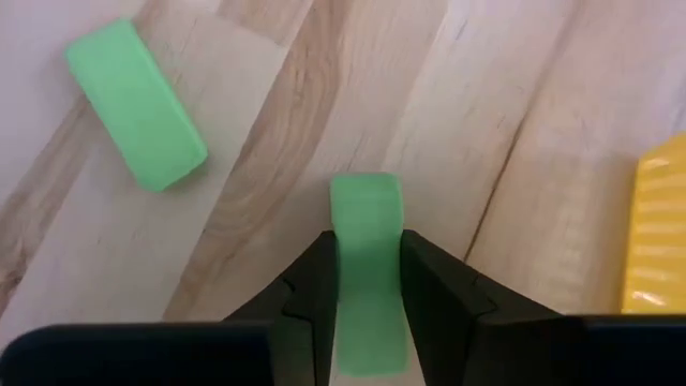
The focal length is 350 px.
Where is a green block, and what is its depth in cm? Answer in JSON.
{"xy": [120, 78], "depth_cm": 10.5}
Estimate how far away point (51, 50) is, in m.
0.113
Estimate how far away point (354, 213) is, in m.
0.102
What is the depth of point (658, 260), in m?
0.100
